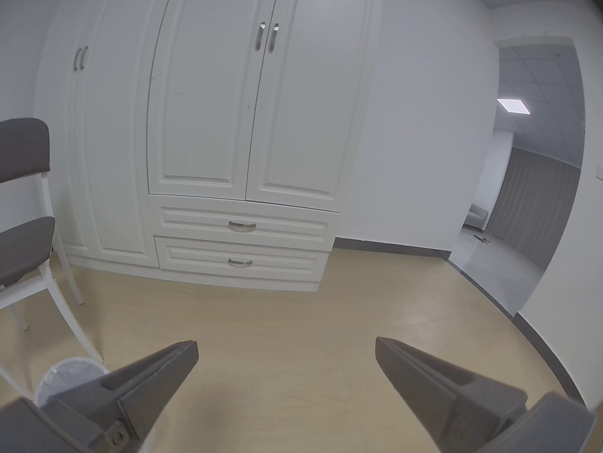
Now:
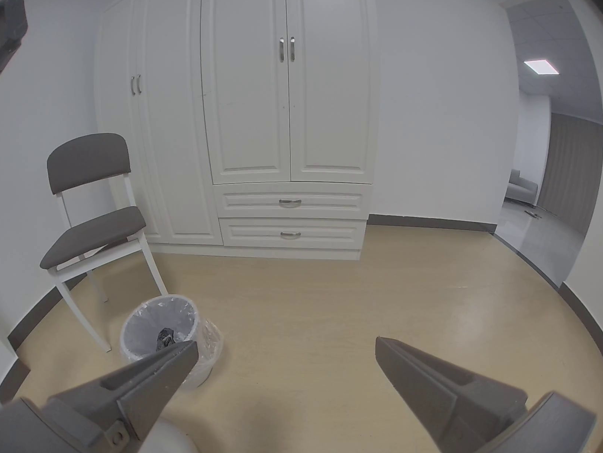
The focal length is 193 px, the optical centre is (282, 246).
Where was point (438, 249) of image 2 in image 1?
[397, 278]
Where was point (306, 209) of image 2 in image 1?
[261, 235]
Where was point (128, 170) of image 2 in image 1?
[46, 168]
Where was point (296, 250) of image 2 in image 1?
[246, 279]
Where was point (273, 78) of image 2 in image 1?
[242, 70]
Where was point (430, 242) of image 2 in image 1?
[388, 269]
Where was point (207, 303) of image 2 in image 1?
[137, 346]
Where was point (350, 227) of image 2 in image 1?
[310, 258]
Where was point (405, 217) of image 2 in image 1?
[363, 241]
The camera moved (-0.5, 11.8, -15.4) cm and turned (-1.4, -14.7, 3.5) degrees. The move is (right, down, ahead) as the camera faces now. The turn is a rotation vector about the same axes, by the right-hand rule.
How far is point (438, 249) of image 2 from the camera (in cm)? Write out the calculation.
Same point in image 1: (397, 278)
Lens distortion: too large to triangulate
Depth ≈ 115.2 cm
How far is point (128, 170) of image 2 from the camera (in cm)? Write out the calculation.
Same point in image 1: (46, 168)
Lens distortion: too large to triangulate
Depth ≈ 69.9 cm
